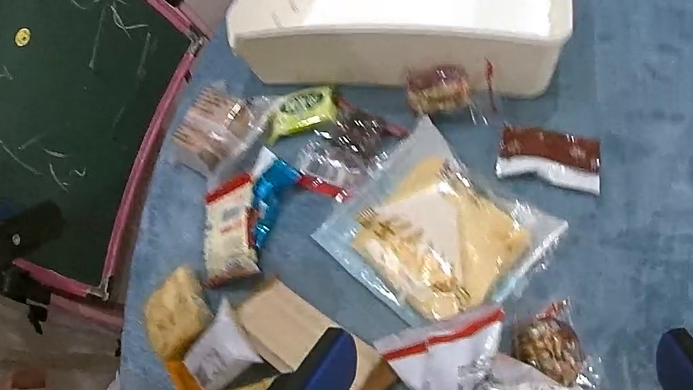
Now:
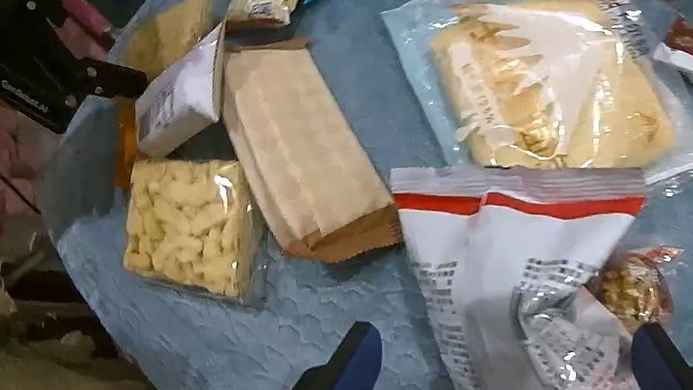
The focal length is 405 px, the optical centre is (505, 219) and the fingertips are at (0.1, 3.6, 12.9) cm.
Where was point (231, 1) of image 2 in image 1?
[206, 261]
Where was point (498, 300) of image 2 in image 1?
out of view
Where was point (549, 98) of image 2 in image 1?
[437, 257]
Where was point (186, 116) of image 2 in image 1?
[236, 364]
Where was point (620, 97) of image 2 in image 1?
[479, 232]
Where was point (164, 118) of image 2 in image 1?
[218, 368]
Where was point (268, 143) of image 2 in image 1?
[294, 355]
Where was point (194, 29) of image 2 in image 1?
[194, 295]
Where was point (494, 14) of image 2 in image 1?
[382, 214]
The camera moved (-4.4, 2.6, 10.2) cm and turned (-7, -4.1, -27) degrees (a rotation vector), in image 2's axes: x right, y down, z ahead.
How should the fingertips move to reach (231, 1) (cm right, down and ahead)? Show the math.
Match in image 1: (206, 261)
Lens distortion: too large to triangulate
Depth ≈ 18.1 cm
Right of the camera ≈ -17.0 cm
Down from the camera ≈ -13.5 cm
Offset = (right, down, depth) − fingertips = (-17.0, -13.5, 18.1) − (0.1, 3.6, 12.9) = (-17.1, -17.1, 5.2) cm
Between the fingers? no
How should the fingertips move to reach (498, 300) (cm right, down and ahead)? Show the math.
Match in image 1: out of view, so can't triangulate
Depth ≈ 10.7 cm
Right of the camera = (x − centre x) × depth ÷ focal length = (498 − 505) × 10.7 ÷ 405 = -0.2 cm
Down from the camera = (y − centre y) × depth ÷ focal length = (300 − 219) × 10.7 ÷ 405 = 2.1 cm
Offset = (right, down, depth) − fingertips = (-0.2, 2.1, 10.7) − (0.1, 3.6, 12.9) = (-0.3, -1.5, -2.2) cm
Between the fingers? no
